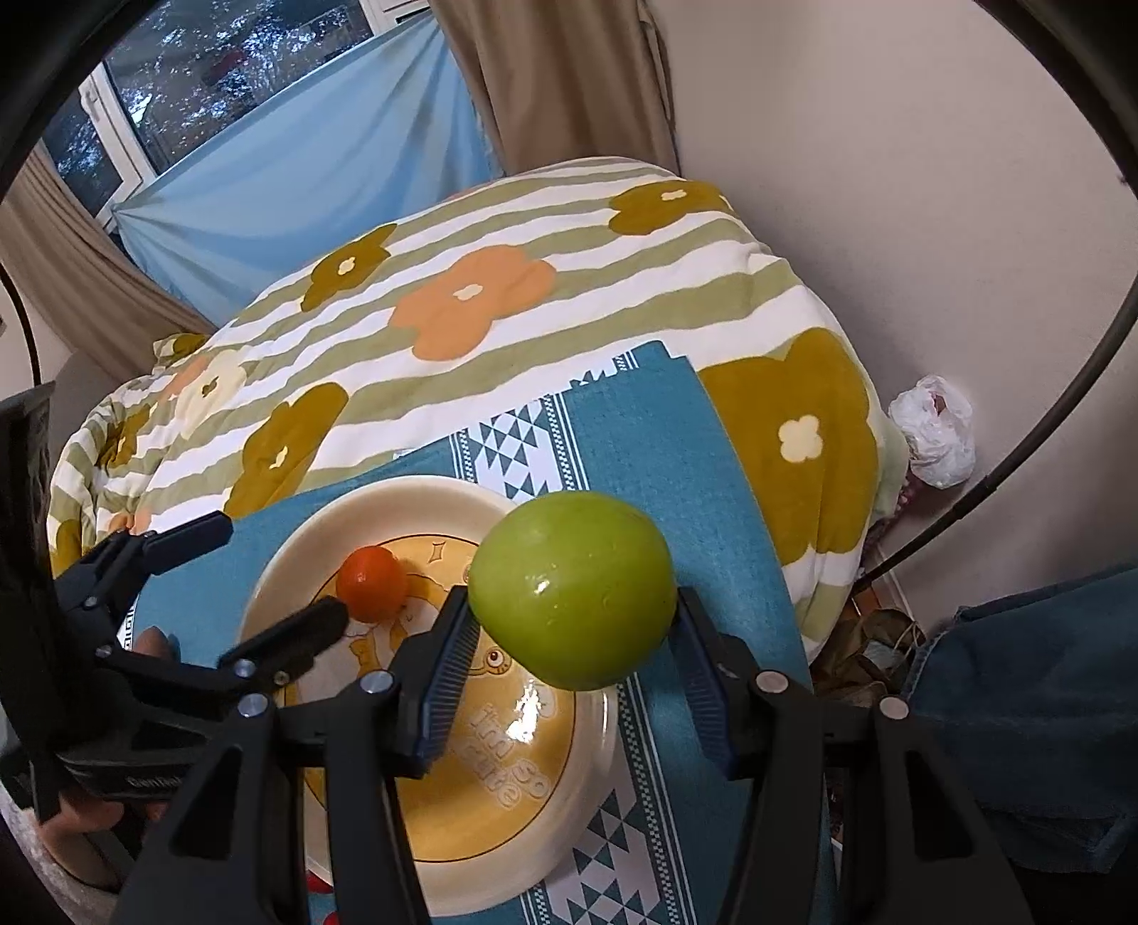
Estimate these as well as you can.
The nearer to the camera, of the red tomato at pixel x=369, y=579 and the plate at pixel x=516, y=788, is the plate.
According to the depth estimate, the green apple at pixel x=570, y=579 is 8.9cm from the camera.
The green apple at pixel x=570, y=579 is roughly 4.7cm across.
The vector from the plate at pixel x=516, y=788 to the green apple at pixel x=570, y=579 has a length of 11.8cm.
